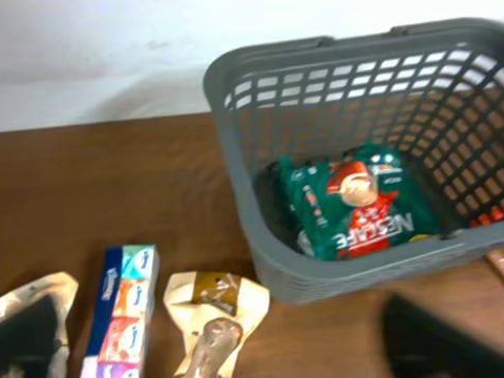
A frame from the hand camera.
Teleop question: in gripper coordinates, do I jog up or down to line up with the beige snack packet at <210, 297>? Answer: down
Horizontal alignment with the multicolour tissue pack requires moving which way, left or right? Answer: left
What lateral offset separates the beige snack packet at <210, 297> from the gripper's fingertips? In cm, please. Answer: left by 2.9
